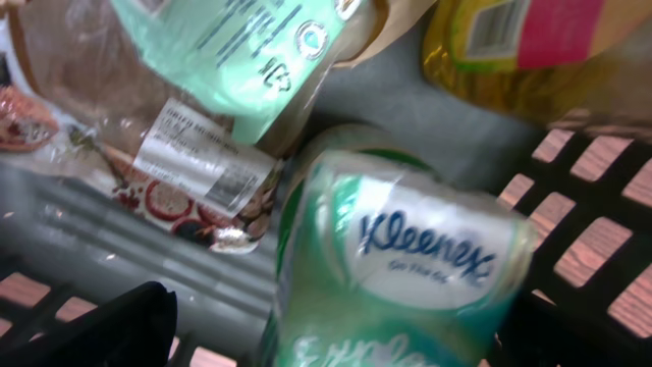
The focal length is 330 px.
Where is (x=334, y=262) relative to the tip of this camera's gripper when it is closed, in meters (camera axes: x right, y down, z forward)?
(0.003, -0.017, -0.025)

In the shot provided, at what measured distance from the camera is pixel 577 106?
3.33 inches

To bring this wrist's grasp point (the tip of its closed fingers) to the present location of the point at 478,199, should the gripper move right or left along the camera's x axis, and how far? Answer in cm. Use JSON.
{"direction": "right", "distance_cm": 3.5}

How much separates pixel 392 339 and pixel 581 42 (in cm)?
7.7

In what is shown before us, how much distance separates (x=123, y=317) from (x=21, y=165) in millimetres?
107

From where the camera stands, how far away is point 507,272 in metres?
0.071

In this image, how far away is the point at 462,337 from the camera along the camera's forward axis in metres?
0.073

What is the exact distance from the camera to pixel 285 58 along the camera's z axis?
11.3cm

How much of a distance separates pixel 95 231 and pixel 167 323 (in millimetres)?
122

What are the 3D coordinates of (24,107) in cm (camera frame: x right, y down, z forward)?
(-11.6, -2.9, 12.6)

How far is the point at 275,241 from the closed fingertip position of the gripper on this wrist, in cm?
9.8

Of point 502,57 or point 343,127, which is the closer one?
point 502,57

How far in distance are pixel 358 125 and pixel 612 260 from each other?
0.369 ft

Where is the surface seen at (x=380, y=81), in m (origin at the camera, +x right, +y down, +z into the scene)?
(0.026, -0.051, 0.163)

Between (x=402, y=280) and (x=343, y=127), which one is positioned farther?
(x=343, y=127)

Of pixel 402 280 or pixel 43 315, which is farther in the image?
pixel 43 315

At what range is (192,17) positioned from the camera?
0.335 feet

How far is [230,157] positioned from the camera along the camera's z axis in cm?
13.7

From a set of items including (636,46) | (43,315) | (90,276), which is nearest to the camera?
(636,46)

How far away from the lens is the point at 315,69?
0.404 ft

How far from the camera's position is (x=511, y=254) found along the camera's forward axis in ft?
0.230

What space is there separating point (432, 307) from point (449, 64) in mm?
103

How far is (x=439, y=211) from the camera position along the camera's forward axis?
0.224ft

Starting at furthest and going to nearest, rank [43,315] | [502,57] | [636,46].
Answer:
[43,315]
[502,57]
[636,46]

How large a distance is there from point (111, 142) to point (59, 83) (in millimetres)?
26

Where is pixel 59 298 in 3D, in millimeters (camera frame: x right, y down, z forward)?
(-137, 58, 168)

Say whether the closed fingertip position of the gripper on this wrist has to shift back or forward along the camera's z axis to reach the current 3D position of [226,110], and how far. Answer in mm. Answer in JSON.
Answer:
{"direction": "forward", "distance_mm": 27}
